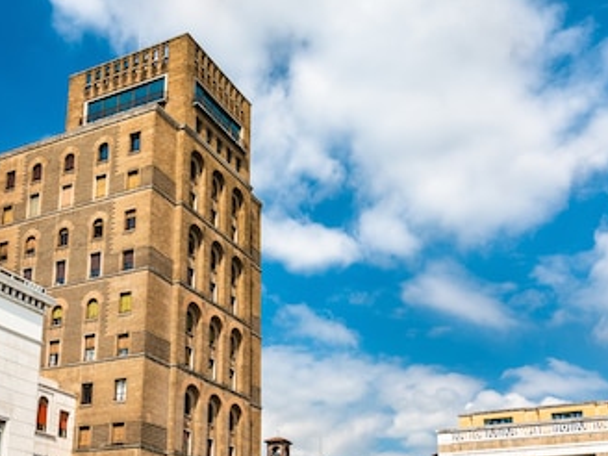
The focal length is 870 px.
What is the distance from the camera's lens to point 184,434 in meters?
57.0

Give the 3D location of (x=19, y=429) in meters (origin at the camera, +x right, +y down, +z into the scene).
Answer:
(-14.85, 10.48, 43.83)

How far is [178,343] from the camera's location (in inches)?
2270

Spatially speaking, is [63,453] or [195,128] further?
[195,128]

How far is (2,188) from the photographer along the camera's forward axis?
65.9 m

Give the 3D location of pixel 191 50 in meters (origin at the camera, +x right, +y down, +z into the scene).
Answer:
(-8.56, -13.39, 66.32)

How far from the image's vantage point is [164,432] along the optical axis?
179 ft

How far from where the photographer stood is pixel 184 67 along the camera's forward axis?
65.5 m

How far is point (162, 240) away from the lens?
58.6 metres

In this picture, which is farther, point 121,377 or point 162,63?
point 162,63

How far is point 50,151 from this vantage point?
64.5 metres

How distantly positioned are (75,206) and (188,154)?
29.5 feet

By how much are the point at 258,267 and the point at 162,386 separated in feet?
59.3

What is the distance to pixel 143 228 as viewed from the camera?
57581 millimetres

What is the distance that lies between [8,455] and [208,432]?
19.7m

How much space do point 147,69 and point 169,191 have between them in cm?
1203

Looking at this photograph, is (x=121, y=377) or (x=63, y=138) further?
(x=63, y=138)

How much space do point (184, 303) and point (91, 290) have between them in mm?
6391

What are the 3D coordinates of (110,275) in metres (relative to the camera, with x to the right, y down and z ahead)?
(-13.10, 3.17, 57.82)

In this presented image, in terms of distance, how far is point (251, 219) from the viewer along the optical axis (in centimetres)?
7150

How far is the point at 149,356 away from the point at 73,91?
85.9 ft
